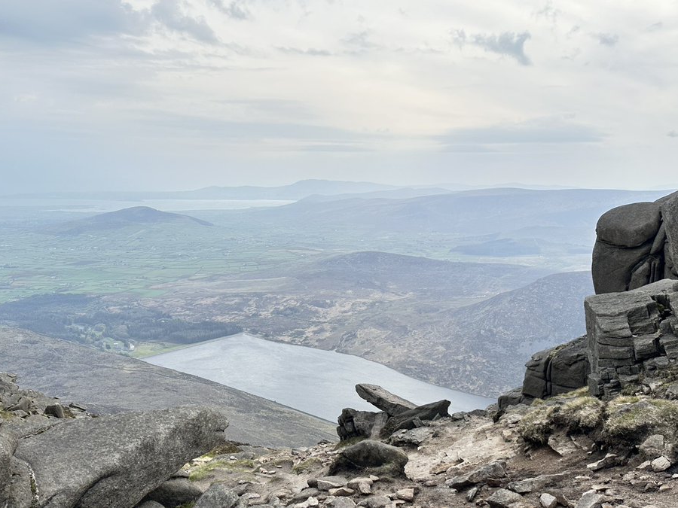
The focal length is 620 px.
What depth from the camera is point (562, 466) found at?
70.3 feet

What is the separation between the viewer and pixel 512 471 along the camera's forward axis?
2220cm

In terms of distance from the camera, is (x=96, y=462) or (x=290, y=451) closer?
(x=96, y=462)

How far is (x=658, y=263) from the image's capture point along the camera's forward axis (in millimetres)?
46063

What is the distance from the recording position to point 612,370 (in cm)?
3494

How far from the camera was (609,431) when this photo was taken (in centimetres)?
2123

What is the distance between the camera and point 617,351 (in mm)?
35188

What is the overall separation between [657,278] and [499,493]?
33.4 metres

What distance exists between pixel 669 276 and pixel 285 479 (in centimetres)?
3230

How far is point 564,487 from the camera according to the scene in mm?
18922

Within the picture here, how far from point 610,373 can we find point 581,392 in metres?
2.67

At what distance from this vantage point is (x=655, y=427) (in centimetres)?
2031

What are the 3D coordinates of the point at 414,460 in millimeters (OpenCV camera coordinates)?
(3481, 9526, 28375)

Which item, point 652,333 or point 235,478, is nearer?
point 235,478

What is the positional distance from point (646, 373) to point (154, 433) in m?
26.0

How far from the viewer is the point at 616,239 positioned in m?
48.0

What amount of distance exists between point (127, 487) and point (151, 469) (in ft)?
2.82

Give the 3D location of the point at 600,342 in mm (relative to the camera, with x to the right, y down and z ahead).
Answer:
(15207, 5119, 35844)

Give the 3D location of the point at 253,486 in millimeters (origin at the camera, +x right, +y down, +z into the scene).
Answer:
(-3738, 10174, 26969)

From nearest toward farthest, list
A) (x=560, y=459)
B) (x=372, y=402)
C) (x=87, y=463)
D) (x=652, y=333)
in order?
(x=87, y=463) < (x=560, y=459) < (x=652, y=333) < (x=372, y=402)

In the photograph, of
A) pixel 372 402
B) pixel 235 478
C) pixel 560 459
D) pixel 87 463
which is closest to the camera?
pixel 87 463

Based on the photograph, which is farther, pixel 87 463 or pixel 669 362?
pixel 669 362

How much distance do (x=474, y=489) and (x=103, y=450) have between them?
11880 millimetres
